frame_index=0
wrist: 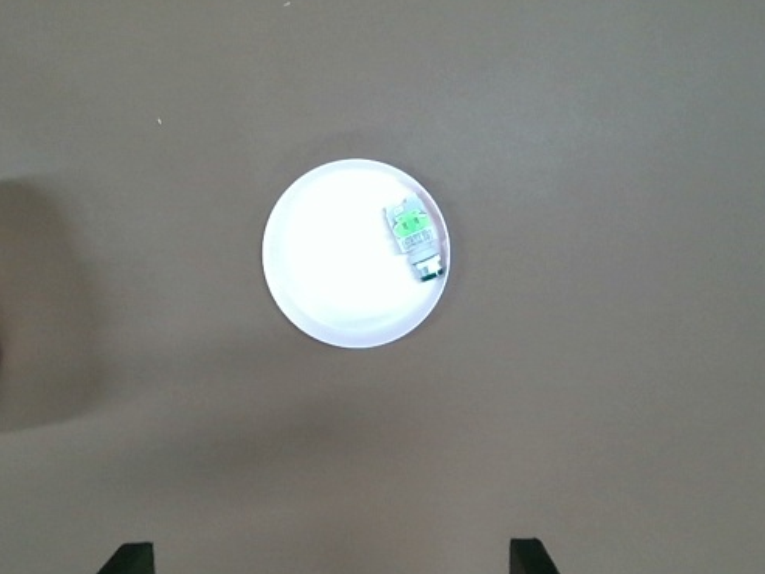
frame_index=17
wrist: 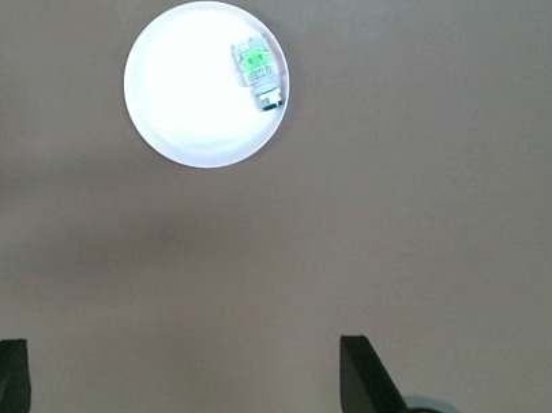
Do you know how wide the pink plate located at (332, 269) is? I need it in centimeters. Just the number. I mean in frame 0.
18.5
